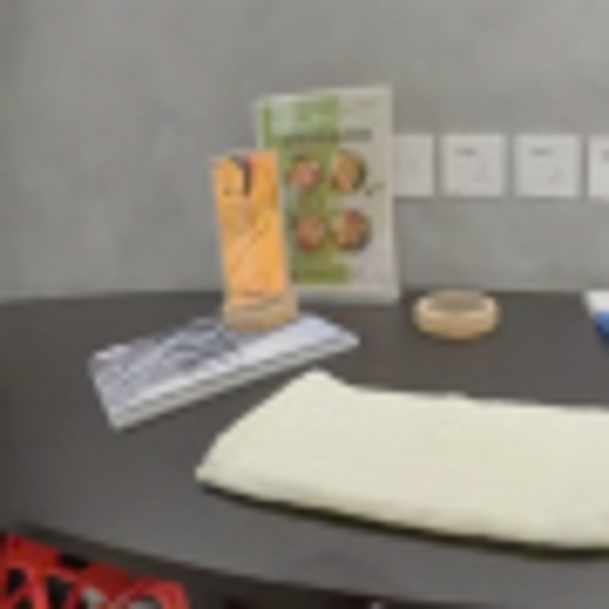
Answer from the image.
what is distance of point (274, 510) to the camera
1. 16.9 inches
2. 25.8 inches
3. 11.0 inches
4. 39.6 inches
1. 16.9 inches
What's the camera's distance to point (159, 145)?
1. 22.0 inches
2. 39.8 inches
2. 39.8 inches
I'd like the distance from the camera to point (98, 422).
1. 16.0 inches
2. 24.2 inches
2. 24.2 inches
Estimate the camera's range to point (57, 510).
1. 27.0 inches
2. 18.3 inches
3. 8.4 inches
4. 12.4 inches
2. 18.3 inches
Tell me: point (334, 334) or point (395, 267), which is nearer the camera?
1. point (334, 334)
2. point (395, 267)
1. point (334, 334)
Along the viewing direction, how far away is point (10, 199)?
1. 90.2 inches
2. 47.5 inches
3. 171.1 inches
4. 25.1 inches
2. 47.5 inches
